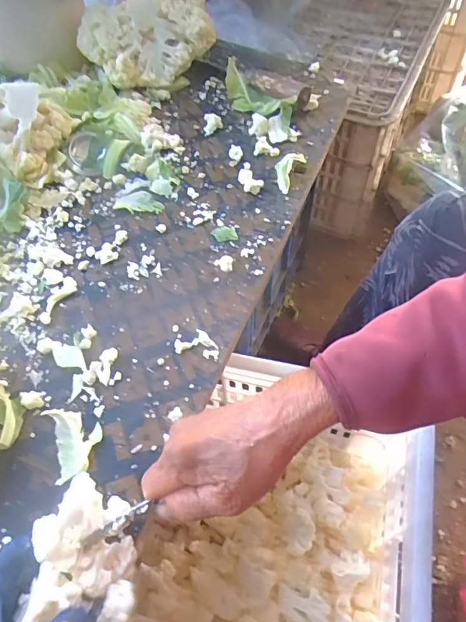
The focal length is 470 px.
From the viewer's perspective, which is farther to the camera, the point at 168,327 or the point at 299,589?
the point at 299,589

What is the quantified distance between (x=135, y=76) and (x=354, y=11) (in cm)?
52.6

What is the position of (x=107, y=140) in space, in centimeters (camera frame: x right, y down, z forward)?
(-15.3, -20.8, 56.7)

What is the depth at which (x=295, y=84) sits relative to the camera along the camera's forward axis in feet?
1.954

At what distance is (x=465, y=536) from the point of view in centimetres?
66.5

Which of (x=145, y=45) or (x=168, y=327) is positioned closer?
(x=168, y=327)

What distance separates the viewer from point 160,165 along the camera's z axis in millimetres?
543

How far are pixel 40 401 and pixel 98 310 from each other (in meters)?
0.103

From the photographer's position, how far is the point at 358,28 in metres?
0.867

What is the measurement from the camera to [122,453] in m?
0.375

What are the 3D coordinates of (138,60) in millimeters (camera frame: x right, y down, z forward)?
(-124, -327, 607)

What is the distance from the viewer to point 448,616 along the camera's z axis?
1.972 ft

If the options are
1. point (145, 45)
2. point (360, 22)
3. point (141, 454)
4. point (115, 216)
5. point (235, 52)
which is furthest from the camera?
point (360, 22)

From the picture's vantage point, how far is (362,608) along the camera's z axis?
47.6cm

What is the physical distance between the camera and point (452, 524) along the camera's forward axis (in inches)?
26.59

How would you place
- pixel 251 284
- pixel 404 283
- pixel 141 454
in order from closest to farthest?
1. pixel 141 454
2. pixel 404 283
3. pixel 251 284

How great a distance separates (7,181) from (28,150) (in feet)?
0.165

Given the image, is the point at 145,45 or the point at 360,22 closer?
the point at 145,45

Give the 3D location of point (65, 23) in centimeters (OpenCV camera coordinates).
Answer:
(-21.3, -36.4, 58.9)

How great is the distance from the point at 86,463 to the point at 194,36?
21.62 inches

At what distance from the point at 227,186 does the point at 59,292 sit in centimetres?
22.7

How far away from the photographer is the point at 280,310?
0.859m

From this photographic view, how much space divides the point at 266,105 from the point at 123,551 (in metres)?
0.526
